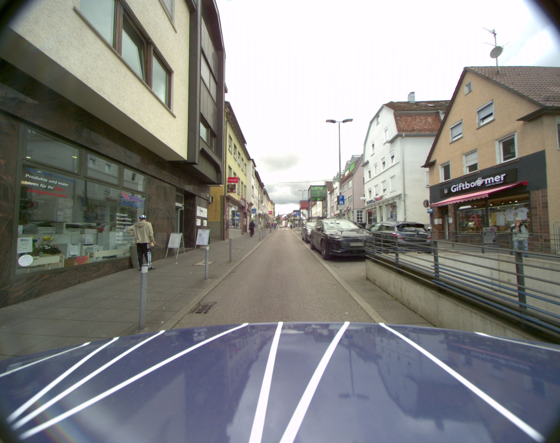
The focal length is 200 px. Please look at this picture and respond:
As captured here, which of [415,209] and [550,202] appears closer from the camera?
[550,202]

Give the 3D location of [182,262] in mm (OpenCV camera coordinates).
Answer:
(-3961, 1561, 7928)

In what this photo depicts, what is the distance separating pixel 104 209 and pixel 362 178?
3492 cm

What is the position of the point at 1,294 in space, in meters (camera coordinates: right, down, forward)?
(-4.70, 1.18, 3.30)

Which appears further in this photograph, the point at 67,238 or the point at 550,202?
the point at 550,202

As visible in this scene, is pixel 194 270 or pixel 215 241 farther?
pixel 215 241

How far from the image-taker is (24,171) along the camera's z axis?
3.58 meters

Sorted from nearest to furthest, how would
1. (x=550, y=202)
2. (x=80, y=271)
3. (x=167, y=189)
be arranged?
(x=80, y=271)
(x=167, y=189)
(x=550, y=202)

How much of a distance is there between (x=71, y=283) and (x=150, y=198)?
3.46 meters

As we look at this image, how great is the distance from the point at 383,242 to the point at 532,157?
11.7 m

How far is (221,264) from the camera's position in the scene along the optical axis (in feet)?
26.0

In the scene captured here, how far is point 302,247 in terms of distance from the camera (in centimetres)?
1284

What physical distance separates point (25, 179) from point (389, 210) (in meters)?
26.2

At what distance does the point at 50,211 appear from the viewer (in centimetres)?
589

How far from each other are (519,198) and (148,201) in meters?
19.0

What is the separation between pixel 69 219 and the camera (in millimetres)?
6086

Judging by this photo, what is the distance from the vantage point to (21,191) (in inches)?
140

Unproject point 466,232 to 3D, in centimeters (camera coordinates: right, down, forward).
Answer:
(1286, 63, 1367)

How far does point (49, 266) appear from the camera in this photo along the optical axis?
4115 mm

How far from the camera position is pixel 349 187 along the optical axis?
122 feet

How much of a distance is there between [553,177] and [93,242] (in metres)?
18.9

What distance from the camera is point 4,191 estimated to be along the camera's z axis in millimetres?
3347

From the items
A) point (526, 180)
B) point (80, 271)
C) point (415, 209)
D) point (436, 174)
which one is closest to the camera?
point (80, 271)
